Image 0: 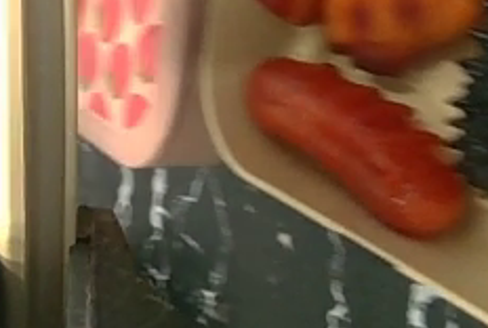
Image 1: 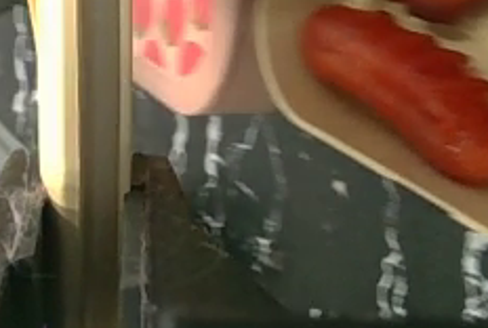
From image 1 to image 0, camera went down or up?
up

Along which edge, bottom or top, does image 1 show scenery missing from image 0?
bottom

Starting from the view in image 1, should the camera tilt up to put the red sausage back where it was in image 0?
yes

